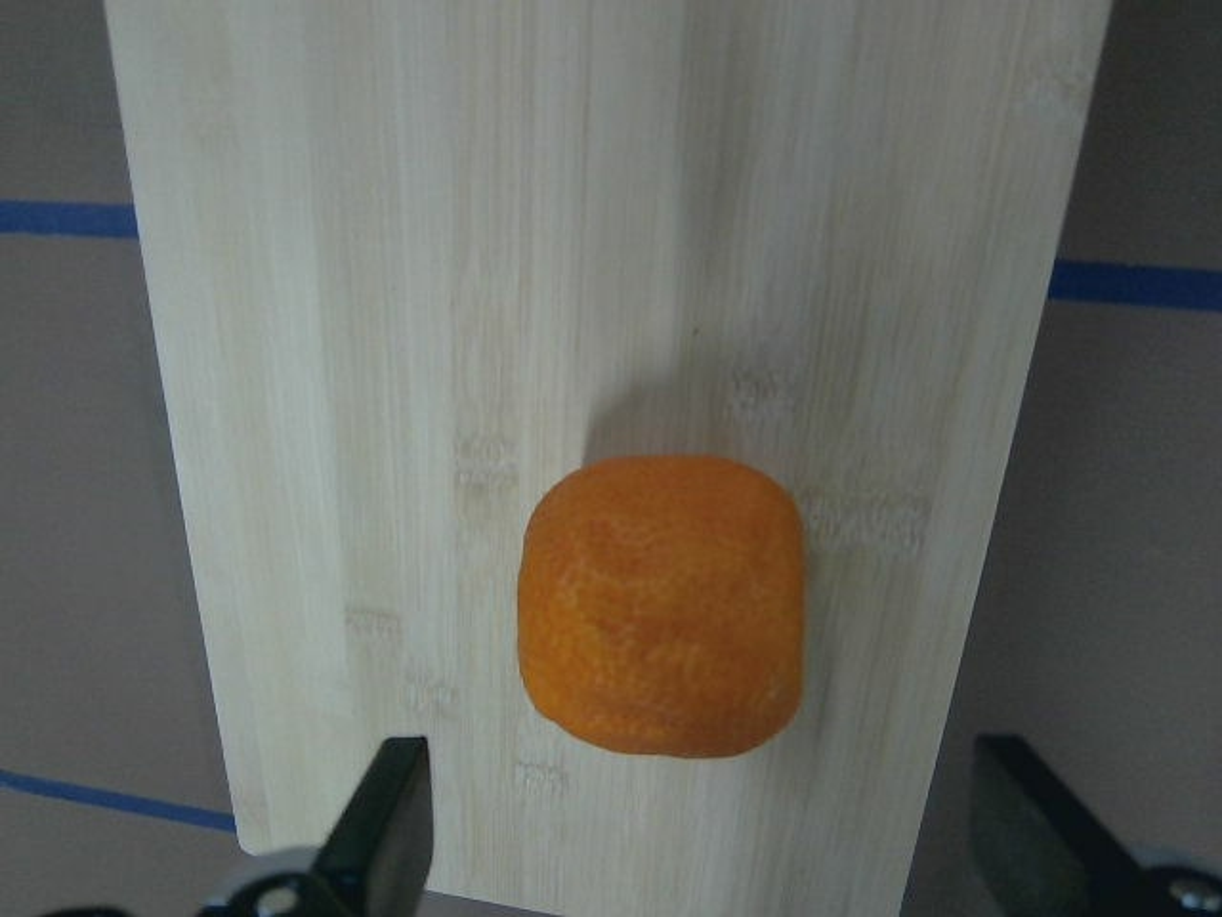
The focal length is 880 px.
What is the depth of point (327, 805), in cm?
31.2
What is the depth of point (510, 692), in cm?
27.6
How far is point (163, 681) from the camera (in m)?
0.318
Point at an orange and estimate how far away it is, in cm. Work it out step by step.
Location: (659, 581)
Endpoints: (660, 457), (660, 753)
Span in pixels = 753 − 457 = 296 px
Physical span ≈ 6.8 cm
Depth = focal length × physical span ÷ span in pixels = 880 × 6.8 ÷ 296 = 20.2 cm
